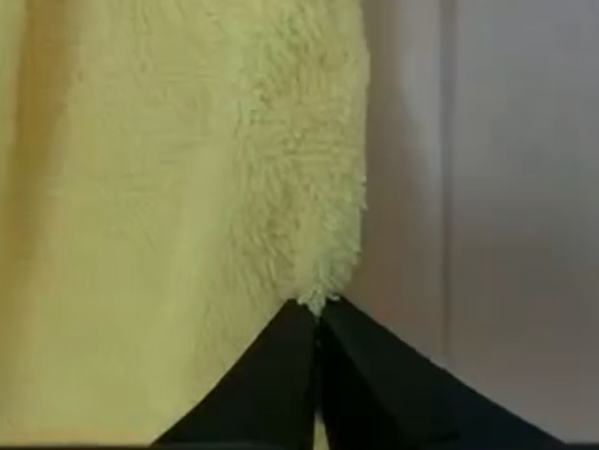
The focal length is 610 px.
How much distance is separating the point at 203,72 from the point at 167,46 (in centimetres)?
1.2

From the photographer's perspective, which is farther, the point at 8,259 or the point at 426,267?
the point at 8,259

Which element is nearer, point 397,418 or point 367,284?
point 397,418

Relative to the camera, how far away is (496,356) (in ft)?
0.398

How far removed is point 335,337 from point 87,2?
0.340ft

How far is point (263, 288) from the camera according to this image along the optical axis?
0.426 feet

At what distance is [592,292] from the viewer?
0.114 metres

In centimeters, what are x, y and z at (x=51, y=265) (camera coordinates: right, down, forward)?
(-6.4, 1.0, 15.4)

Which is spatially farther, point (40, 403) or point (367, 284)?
point (40, 403)

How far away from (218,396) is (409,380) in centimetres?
2.2

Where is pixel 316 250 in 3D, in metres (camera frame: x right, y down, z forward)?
(0.003, 0.005, 0.125)

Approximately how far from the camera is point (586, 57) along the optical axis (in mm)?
110

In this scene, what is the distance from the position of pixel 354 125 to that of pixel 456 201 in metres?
0.025

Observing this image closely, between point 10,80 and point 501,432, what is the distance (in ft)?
0.458

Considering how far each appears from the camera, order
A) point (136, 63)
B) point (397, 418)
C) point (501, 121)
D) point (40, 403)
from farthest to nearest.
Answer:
point (40, 403), point (136, 63), point (501, 121), point (397, 418)

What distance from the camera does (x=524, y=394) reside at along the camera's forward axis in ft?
0.395

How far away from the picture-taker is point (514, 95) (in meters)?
0.115

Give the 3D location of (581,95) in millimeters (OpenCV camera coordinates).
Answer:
(49, -23, 111)

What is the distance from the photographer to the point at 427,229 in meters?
0.123

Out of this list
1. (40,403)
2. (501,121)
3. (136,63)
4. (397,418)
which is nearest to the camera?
(397,418)

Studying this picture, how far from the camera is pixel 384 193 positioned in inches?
4.93

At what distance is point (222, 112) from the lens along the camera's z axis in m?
0.131

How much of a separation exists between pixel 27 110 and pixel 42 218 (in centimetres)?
2.8
